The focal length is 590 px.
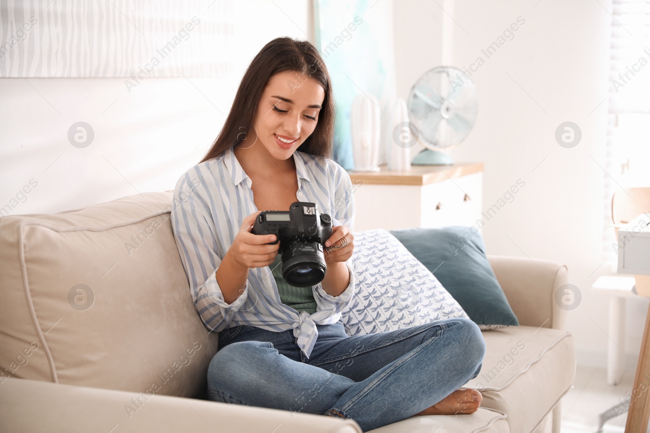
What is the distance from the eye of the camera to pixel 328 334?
57.3 inches

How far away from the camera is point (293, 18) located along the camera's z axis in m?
2.51

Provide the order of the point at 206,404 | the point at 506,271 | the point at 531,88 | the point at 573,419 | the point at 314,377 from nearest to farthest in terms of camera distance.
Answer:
1. the point at 206,404
2. the point at 314,377
3. the point at 506,271
4. the point at 573,419
5. the point at 531,88

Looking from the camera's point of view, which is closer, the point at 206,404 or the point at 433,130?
the point at 206,404

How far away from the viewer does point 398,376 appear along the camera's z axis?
1210 millimetres

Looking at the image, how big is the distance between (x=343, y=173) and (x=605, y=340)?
2247 millimetres

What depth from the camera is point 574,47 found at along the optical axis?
3088 mm

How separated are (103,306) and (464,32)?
279 cm

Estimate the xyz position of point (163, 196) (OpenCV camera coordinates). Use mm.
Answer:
(-410, -52, 1506)

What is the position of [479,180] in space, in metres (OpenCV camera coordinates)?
(0.83, -0.19, 3.16)

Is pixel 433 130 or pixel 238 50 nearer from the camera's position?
pixel 238 50

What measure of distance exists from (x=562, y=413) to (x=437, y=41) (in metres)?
1.95

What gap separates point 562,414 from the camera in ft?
8.14

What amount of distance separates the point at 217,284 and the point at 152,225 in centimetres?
20

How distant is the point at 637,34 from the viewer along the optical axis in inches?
117

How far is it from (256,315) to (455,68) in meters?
1.81

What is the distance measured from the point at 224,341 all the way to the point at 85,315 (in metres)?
0.41

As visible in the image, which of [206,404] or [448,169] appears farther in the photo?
[448,169]

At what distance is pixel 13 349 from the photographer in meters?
1.01

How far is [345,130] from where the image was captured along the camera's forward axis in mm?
2758

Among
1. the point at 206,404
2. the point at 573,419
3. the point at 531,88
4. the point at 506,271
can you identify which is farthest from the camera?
the point at 531,88

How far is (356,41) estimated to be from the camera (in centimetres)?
286

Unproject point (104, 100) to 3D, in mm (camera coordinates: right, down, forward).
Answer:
(-578, -306, 1552)
